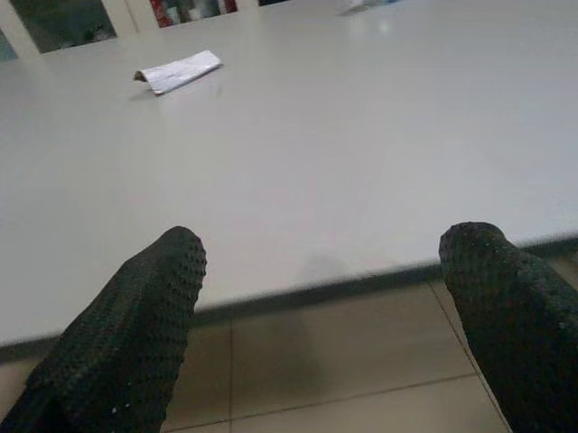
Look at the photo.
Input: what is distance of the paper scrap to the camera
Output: 43.2 centimeters
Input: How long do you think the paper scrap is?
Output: 9.3 centimeters
